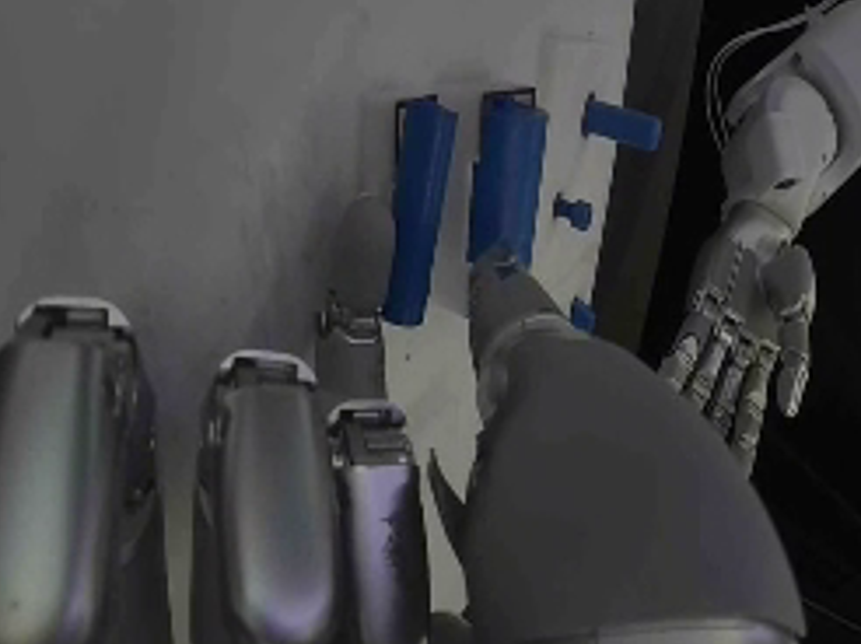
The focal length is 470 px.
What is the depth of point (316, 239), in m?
0.133
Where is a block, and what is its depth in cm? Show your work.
Pixel: (505, 190)
Edge pixels: (472, 177), (542, 185)
Apparent span = sqrt((542 - 472)^2 + (185 - 177)^2) = 70 px
True span ≈ 2.5 cm
Depth = focal length * true span / apparent span = 470 * 2.5 / 70 = 16.8 cm
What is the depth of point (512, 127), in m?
0.150
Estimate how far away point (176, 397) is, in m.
0.110
